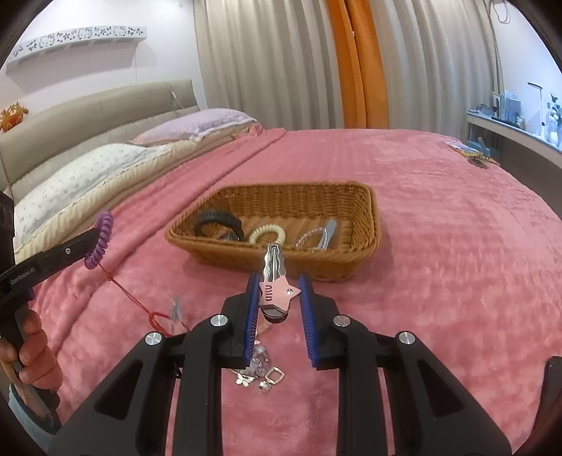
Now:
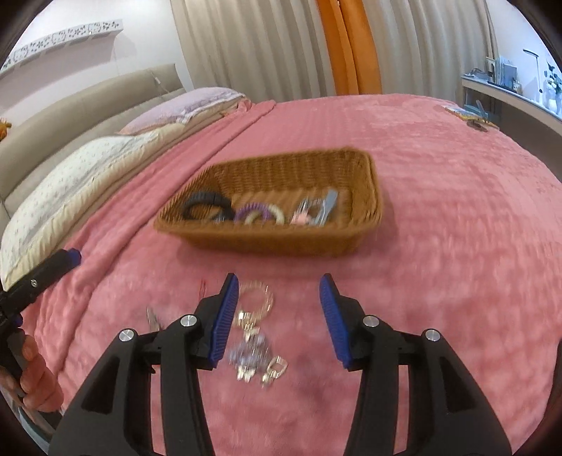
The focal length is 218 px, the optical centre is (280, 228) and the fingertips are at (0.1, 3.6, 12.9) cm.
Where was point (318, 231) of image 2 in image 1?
[319, 255]
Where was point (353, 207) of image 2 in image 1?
[354, 237]
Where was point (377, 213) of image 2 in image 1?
[375, 242]
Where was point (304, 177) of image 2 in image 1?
[309, 207]
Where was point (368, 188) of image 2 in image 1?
[368, 219]
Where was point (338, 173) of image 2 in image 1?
[342, 205]
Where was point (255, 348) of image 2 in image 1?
[255, 358]
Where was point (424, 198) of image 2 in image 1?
[420, 231]
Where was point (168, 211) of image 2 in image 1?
[179, 224]
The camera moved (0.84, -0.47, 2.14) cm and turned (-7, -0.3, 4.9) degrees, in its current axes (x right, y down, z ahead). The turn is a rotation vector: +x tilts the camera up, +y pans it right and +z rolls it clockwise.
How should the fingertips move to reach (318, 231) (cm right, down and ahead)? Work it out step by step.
Same point in image 1: (319, 255)
Lens distortion: small
Corrected for the turn = (319, 255) rotated by (7, 0.3, -4.9) degrees = (321, 225)
Shift in y = 225 - 231 = -6 px, too small to triangulate
Depth ≈ 18.0 cm
Right of the camera = (x - centre x) · depth / focal length = (318 - 280) · 18.0 / 218 = 3.1 cm
Down from the camera = (y - centre y) · depth / focal length = (231 - 228) · 18.0 / 218 = 0.2 cm
From the fingertips = (right, down, depth) - fingertips = (3.1, 0.2, 18.0) - (0.1, 3.6, 12.9) = (3.0, -3.4, 5.1) cm
Would closing now pinch that exact spot? no
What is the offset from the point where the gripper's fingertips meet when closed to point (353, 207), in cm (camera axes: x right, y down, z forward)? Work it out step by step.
Same point in image 1: (354, 237)
Lens distortion: small
Corrected for the turn = (354, 237) rotated by (7, 0.3, -4.9) degrees = (355, 204)
Shift in y = 204 - 207 = -3 px, too small to triangulate
Depth ≈ 26.7 cm
Right of the camera ≈ 9.4 cm
Down from the camera ≈ -2.7 cm
From the fingertips = (right, down, depth) - fingertips = (9.4, -2.7, 26.7) - (0.1, 3.6, 12.9) = (9.3, -6.3, 13.8) cm
Would closing now pinch that exact spot? no
